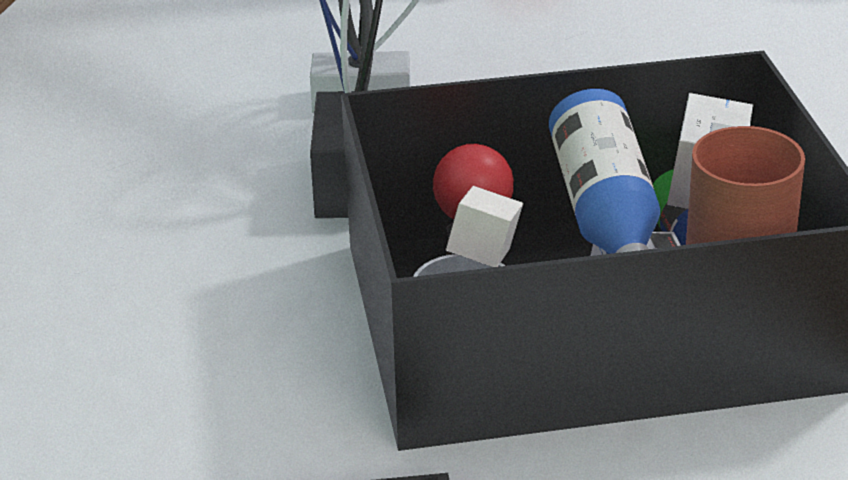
### please estimate depth for the mug located at column 743, row 202
About 135 cm.

### i need the depth for pixel column 423, row 346
The camera is 132 cm from pixel column 423, row 346.

### depth of pixel column 836, row 136
The depth is 178 cm.

### camera to the bottle located at column 604, row 171 distance pls
141 cm or so.

### Taking depth into account, what's the distance between pixel column 499, row 310 and the cube located at column 484, row 226?
I get 10 cm.

### How much distance lies between the mug located at column 743, row 202 and the bottle located at column 604, row 171, point to point?
Around 12 cm.

### What's the depth of the cube located at column 484, row 226 in this frame?
About 139 cm.

